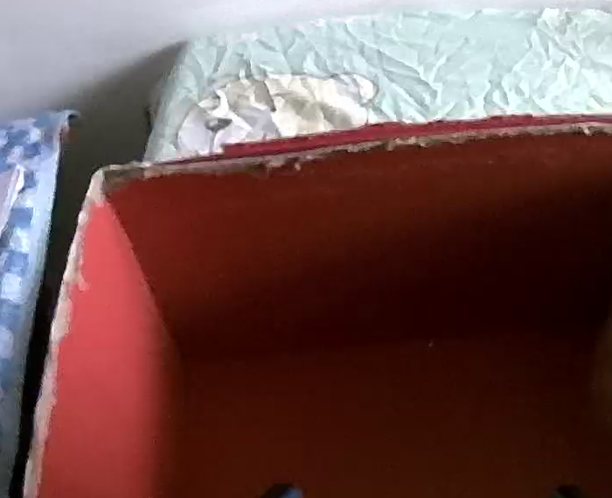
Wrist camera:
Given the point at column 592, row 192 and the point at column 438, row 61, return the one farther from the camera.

The point at column 438, row 61 is the farther one.

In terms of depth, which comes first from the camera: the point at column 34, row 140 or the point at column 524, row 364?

It looks like the point at column 524, row 364 is nearer.

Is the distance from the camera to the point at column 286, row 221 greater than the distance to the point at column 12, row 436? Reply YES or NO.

NO

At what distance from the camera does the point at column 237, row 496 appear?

It's about 0.291m away.

